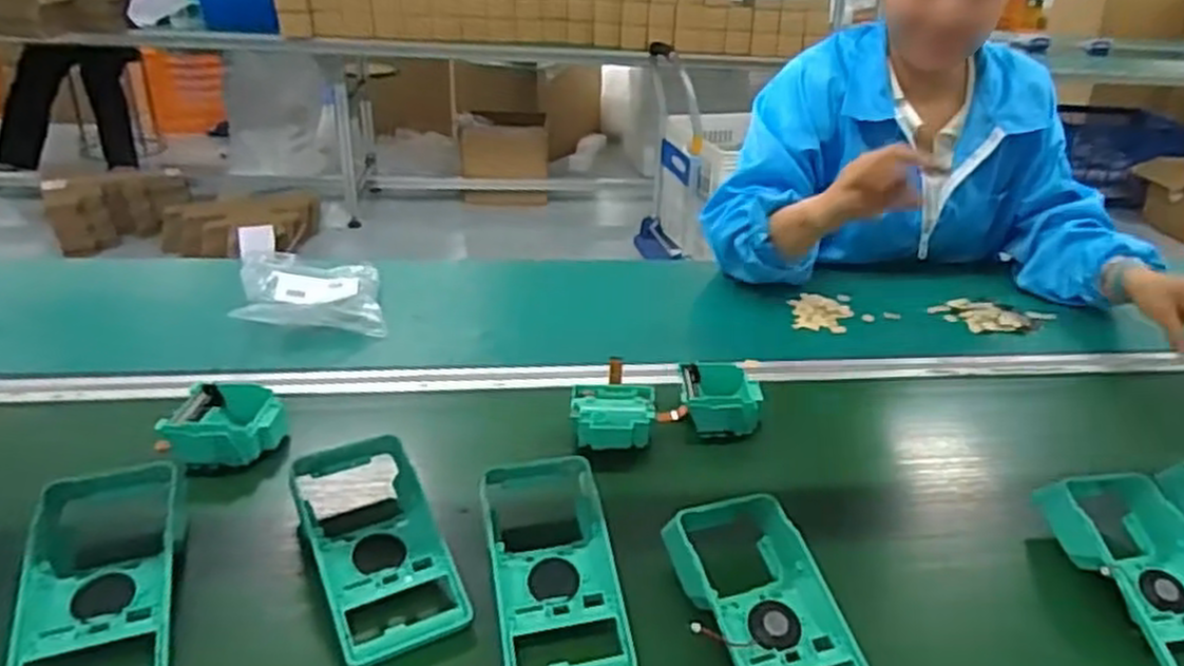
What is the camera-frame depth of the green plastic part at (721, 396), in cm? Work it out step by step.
Edges: (680, 398), (763, 398)
Actual span across the line of sight ≈ 7.9 cm
Apparent span = 763 - 680 = 83 px
Focal length ≈ 830 px
Distance = focal length × actual span / apparent span = 830 × 7.9 / 83 = 79.0 cm
